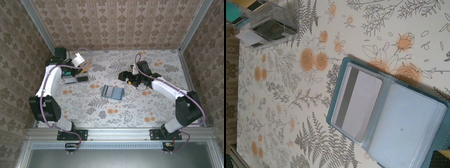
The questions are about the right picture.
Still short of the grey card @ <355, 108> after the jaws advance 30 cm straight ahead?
no

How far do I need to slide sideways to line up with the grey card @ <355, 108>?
3.5 cm right

